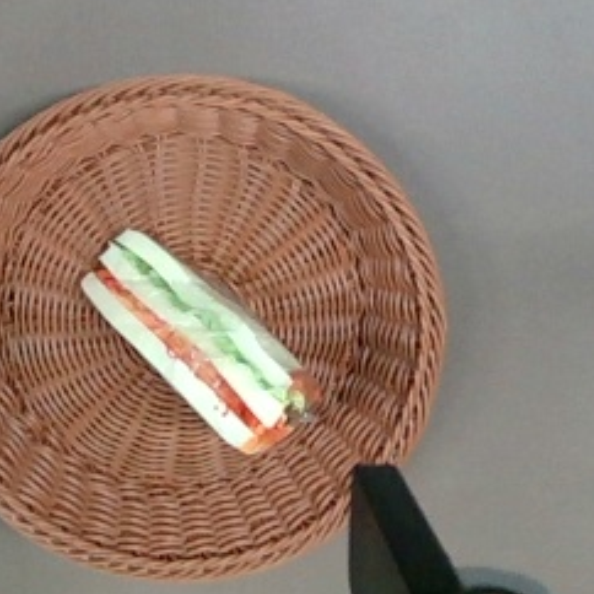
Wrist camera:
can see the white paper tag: 0
basket pixel: (x=6, y=398)
